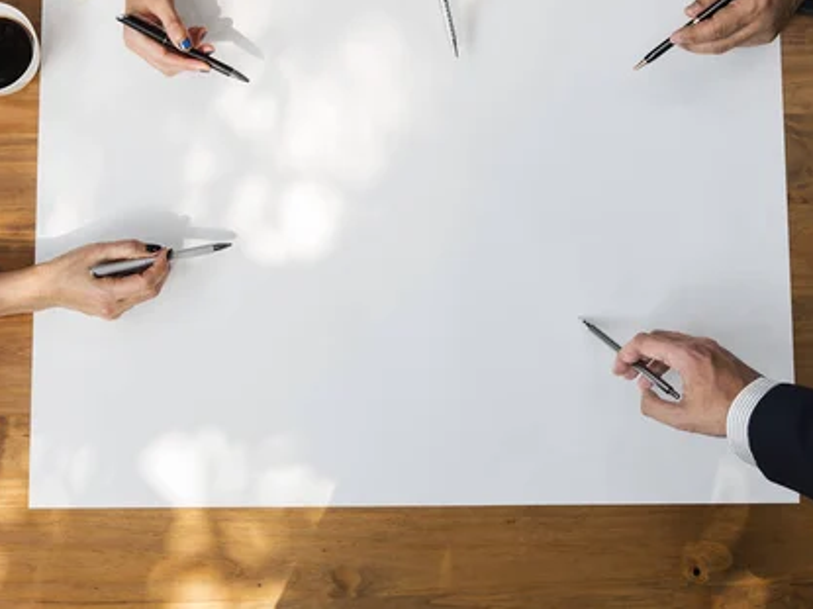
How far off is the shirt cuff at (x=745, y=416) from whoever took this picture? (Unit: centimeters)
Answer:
131.5 centimeters
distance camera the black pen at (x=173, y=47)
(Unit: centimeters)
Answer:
146.4 centimeters
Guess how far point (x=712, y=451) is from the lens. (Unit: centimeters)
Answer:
144.8 centimeters
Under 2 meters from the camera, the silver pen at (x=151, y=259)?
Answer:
yes
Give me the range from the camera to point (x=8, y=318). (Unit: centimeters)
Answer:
148.4 centimeters
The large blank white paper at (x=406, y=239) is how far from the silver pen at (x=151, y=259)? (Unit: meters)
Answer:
0.240 meters
